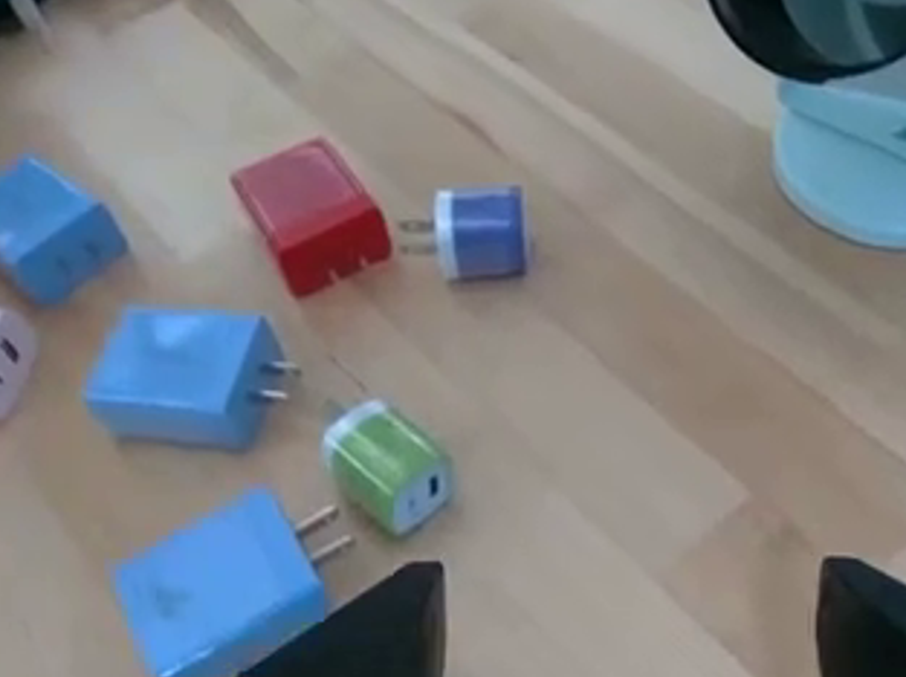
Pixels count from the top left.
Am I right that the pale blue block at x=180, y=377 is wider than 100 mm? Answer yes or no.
No
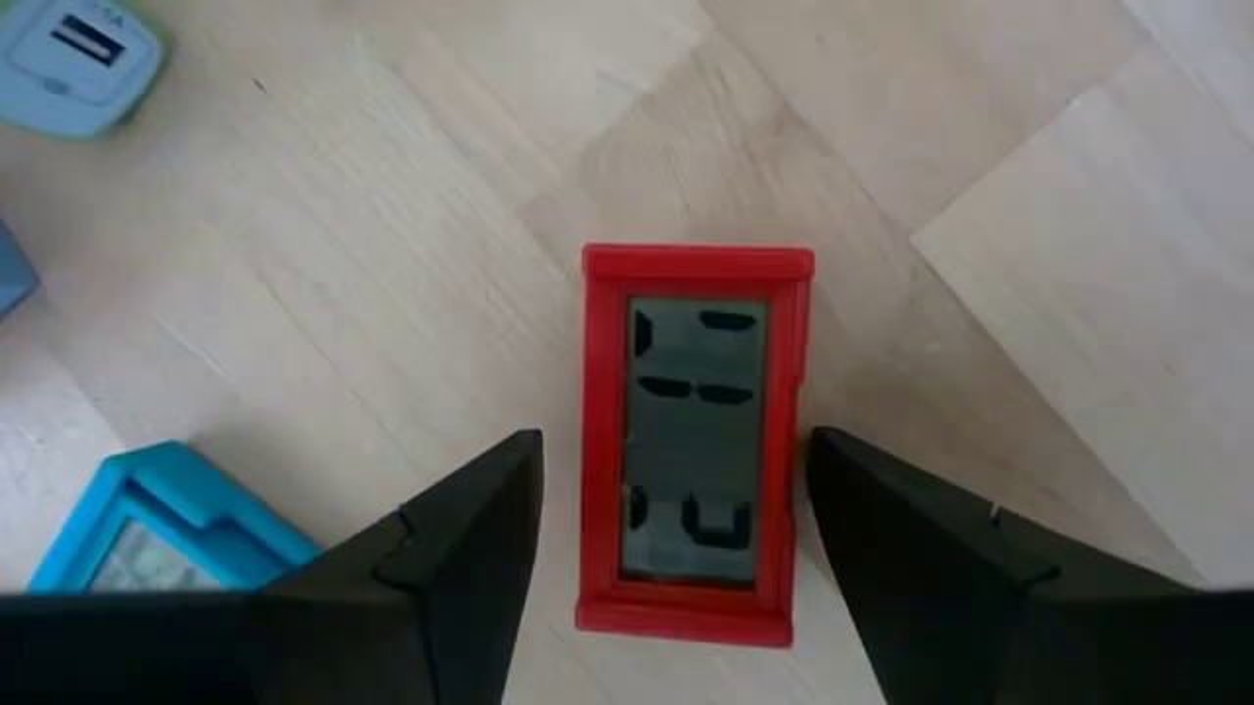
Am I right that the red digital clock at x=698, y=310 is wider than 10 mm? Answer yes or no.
Yes
